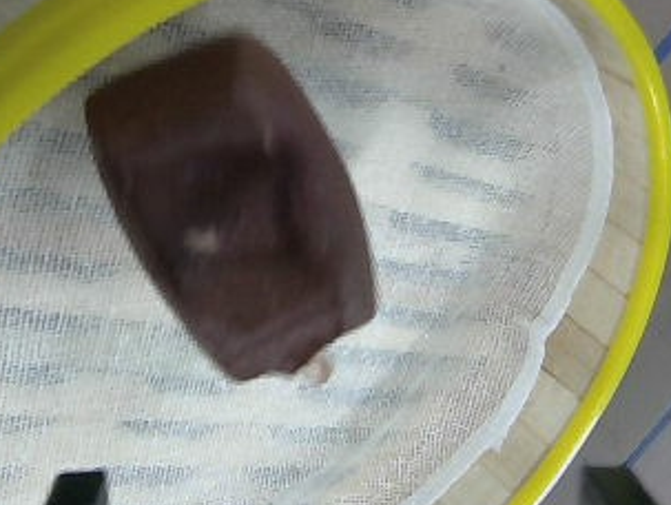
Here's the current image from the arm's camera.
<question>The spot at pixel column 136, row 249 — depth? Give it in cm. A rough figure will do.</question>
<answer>Maybe 21 cm.</answer>
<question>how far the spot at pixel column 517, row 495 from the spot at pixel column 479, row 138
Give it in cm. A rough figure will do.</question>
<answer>I'd say 11 cm.</answer>
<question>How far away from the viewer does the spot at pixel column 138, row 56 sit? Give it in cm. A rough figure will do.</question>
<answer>About 20 cm.</answer>
